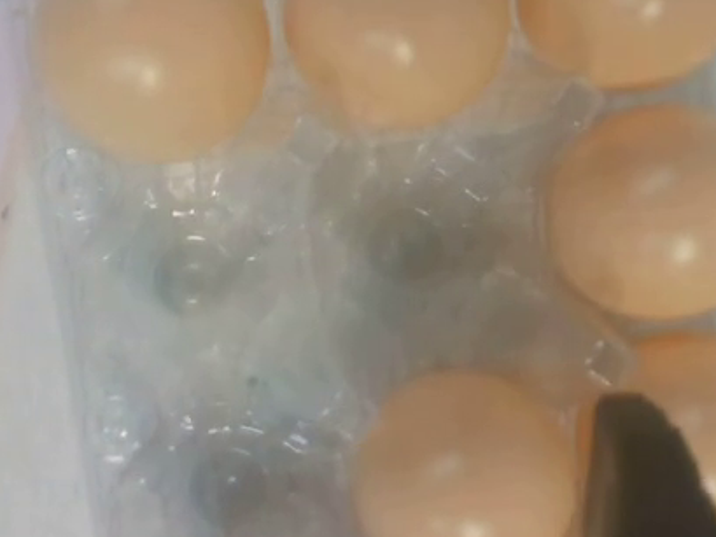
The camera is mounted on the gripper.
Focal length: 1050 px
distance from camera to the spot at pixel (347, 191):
8.9 in
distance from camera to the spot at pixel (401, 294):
9.0 in
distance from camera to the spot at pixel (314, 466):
9.2 in
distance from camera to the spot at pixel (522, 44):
8.2 in
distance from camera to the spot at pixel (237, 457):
9.2 in
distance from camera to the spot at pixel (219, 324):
9.1 in
